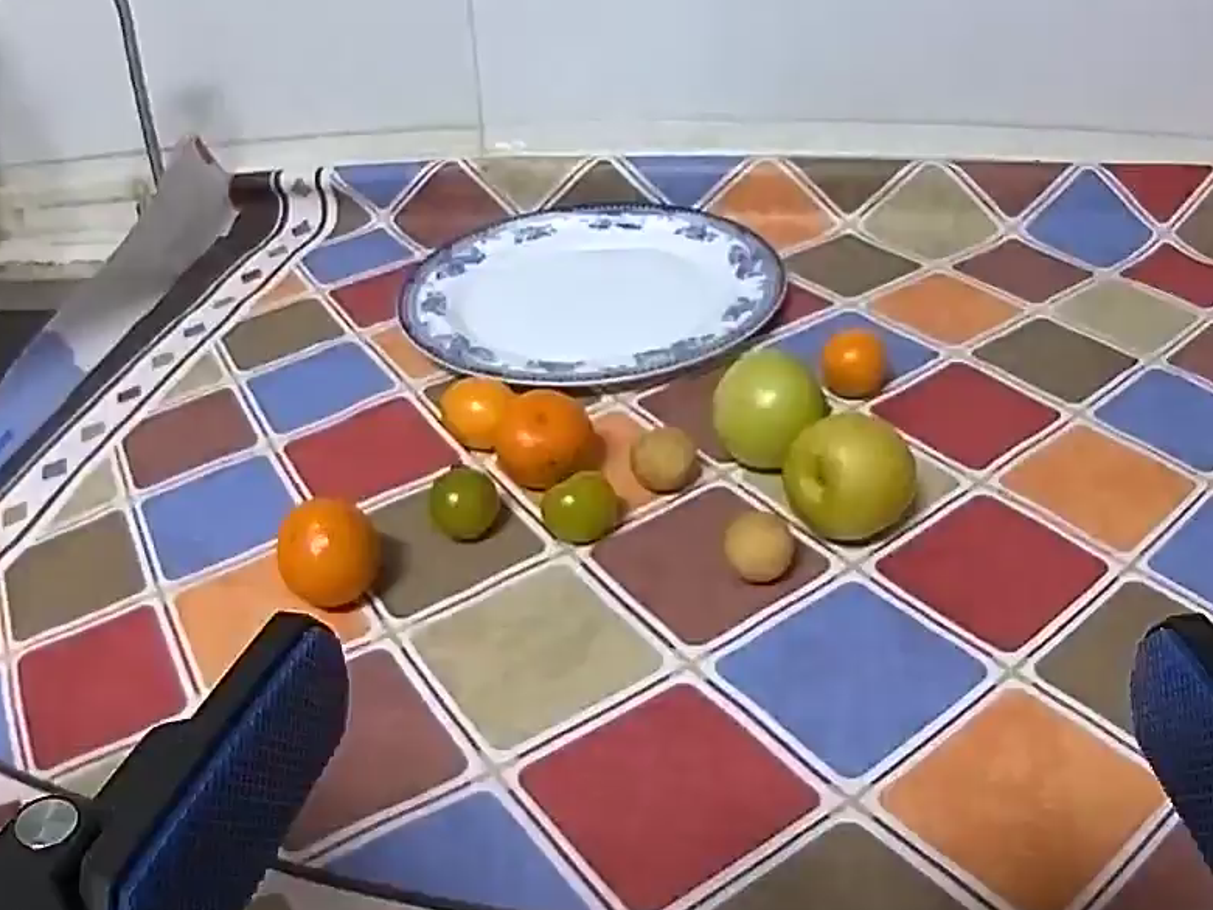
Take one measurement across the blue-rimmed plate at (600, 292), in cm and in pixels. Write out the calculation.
True size ~ 21.7 cm
Opposite edges: (401, 296), (780, 296)
Size in the image = 780 - 401 = 379 px
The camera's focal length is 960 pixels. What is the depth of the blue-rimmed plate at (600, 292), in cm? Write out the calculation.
Distance = focal length * true size / size in the image = 960 * 21.7 / 379 = 55.0 cm
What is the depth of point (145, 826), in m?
0.064
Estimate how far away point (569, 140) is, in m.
0.658
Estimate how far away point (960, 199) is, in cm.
62.2
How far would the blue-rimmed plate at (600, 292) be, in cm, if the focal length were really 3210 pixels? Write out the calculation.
Distance = focal length * true size / size in the image = 3210 * 21.7 / 379 = 183.8 cm
